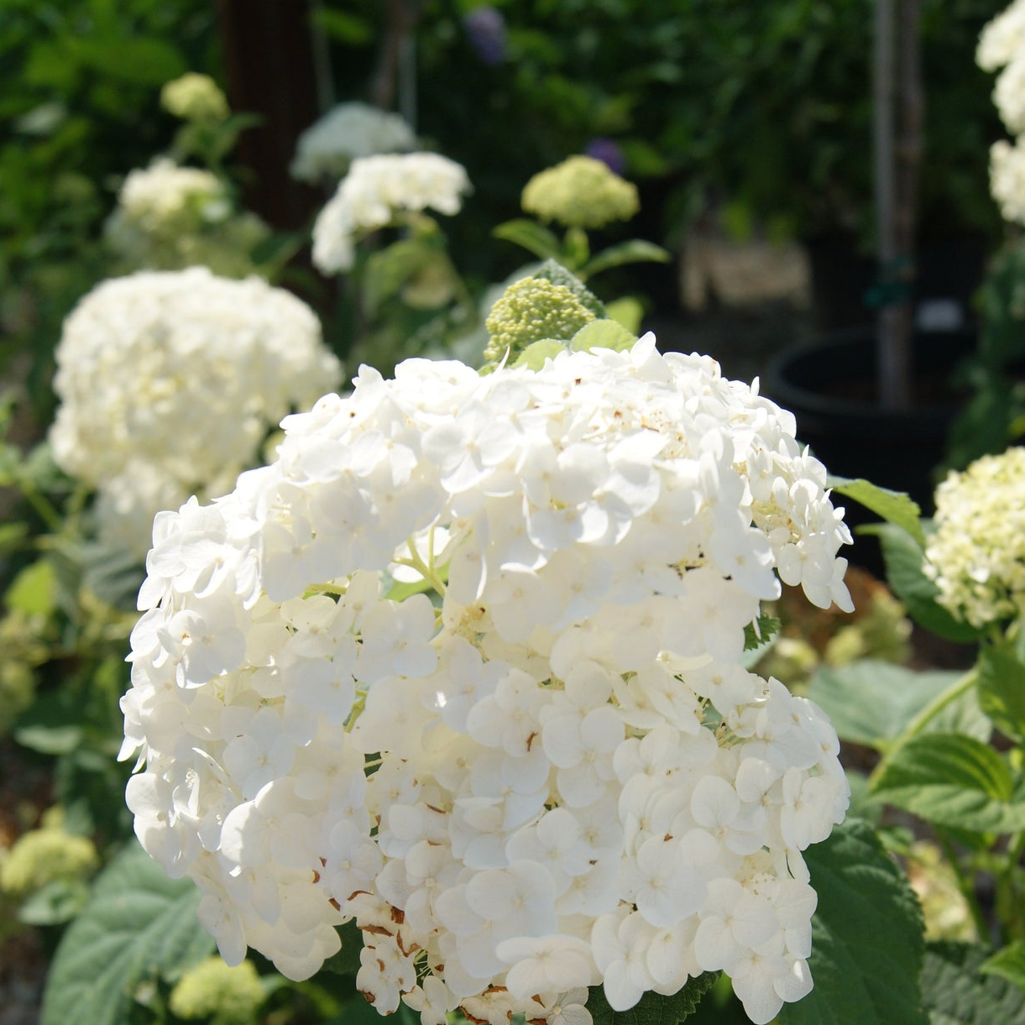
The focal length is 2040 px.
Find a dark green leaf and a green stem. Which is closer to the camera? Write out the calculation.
Dark green leaf: pixel (861, 1002), depth ≈ 61.9 cm
Green stem: pixel (923, 723), depth ≈ 75.5 cm
Depths: 61.9 < 75.5
Closer to the camera: dark green leaf
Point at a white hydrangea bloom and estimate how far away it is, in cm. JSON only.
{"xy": [499, 691], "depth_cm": 53.9}
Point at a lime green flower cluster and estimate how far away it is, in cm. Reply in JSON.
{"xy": [581, 195], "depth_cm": 94.4}
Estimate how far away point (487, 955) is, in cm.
53.6
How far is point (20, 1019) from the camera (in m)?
1.33
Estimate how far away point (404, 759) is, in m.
0.56
